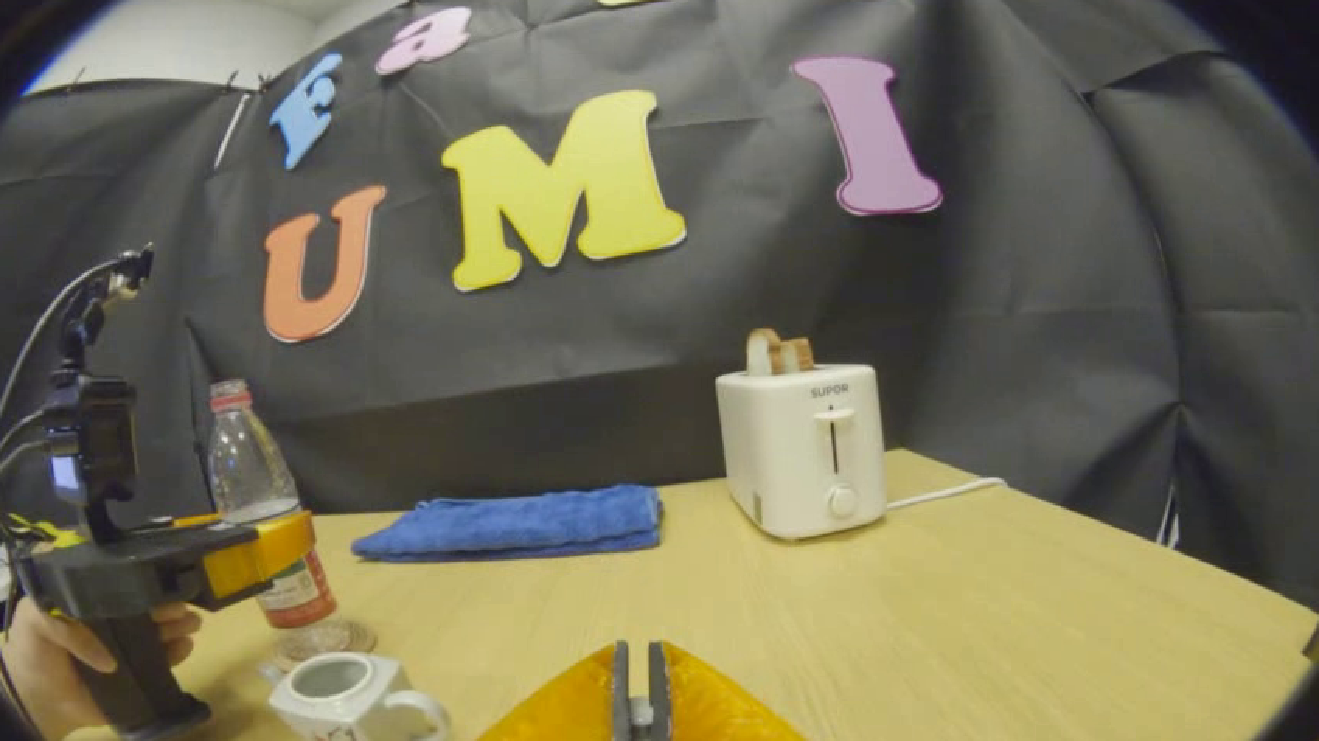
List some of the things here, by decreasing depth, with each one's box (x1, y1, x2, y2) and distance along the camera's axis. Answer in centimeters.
- orange letter U: [263, 185, 387, 343], 74.7 cm
- yellow letter M: [441, 90, 685, 292], 62.6 cm
- blue towel: [351, 485, 660, 562], 47.7 cm
- white toaster: [716, 365, 886, 539], 40.0 cm
- clear plastic bottle: [208, 379, 374, 682], 23.5 cm

